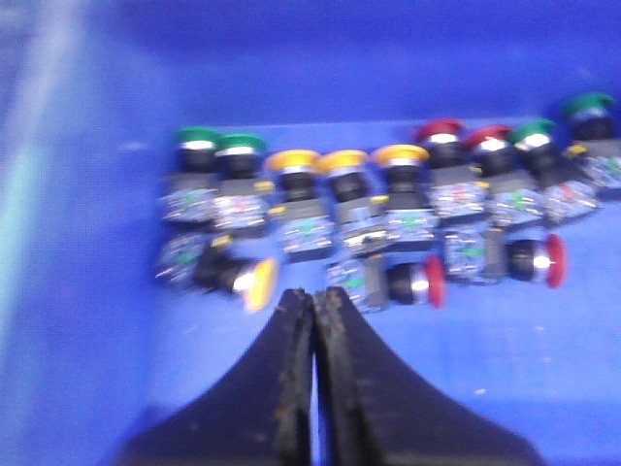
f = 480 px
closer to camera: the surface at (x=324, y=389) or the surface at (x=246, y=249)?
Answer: surface at (x=324, y=389)
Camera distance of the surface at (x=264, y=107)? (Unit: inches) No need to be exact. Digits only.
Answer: 14
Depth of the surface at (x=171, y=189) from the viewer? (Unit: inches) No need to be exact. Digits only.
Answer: 14
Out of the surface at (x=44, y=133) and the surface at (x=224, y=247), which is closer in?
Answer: surface at (x=44, y=133)
